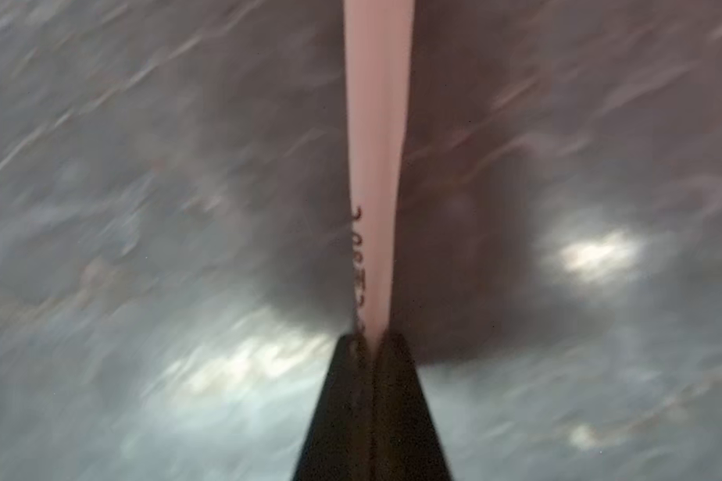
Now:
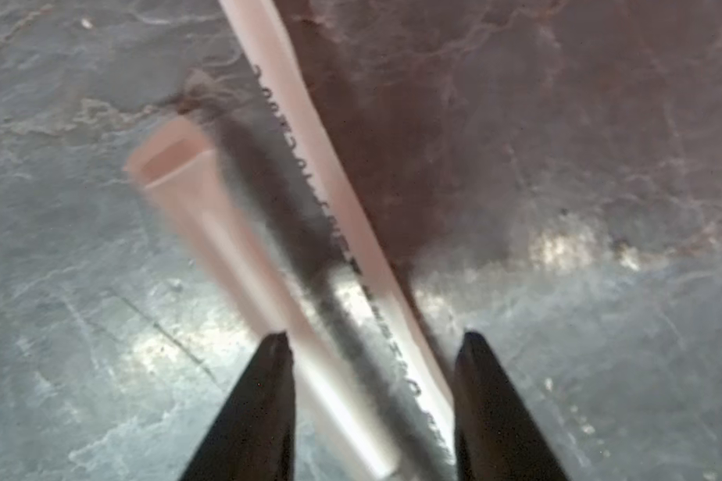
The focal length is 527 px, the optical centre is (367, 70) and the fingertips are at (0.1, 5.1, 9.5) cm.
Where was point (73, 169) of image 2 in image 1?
out of view
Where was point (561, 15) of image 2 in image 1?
[474, 184]
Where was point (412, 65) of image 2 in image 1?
[316, 245]
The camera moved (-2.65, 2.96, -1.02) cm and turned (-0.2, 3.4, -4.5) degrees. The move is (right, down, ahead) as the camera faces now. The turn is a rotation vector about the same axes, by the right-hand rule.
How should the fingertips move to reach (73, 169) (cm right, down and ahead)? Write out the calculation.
In image 1: out of view, so can't triangulate
Depth by eye ≈ 11.3 cm
Right of the camera = (x - centre x) × depth / focal length = (73 - 367) × 11.3 / 527 = -6.3 cm
Down from the camera = (y - centre y) × depth / focal length = (169 - 70) × 11.3 / 527 = 2.1 cm
Offset = (right, down, depth) - fingertips = (-6.3, 2.1, 11.3) - (0.1, 5.1, 9.5) = (-6.4, -3.0, 1.8) cm
Is that point where the fingertips would close? no
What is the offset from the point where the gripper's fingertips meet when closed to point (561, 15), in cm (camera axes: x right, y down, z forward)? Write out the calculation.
In image 1: (474, 184)
Lens distortion: small
Without the rotation = (474, 184) rotated by (0.2, -3.4, 4.5) degrees = (433, 188)
Shift in y = 188 - 15 = 173 px
Pixels from centre = 188 - 70 = 118 px
Depth = (focal length × move down - pixels from centre × move ahead) / shift = (527 × 2.96 - 118 × (-1.02)) / 173 = (1559.92 - (-120.36)) / 173 = 1680.28 / 173 = 9.7 cm
Right of the camera = (x - centre x) × depth / focal length = (561 - 367) × 9.7 / 527 = 3.6 cm
Down from the camera = (y - centre y) × depth / focal length = (15 - 70) × 9.7 / 527 = -1.0 cm
Offset = (right, down, depth) - fingertips = (3.6, -1.0, 9.7) - (0.1, 5.1, 9.5) = (3.5, -6.1, 0.2) cm
Is that point where the fingertips would close? no
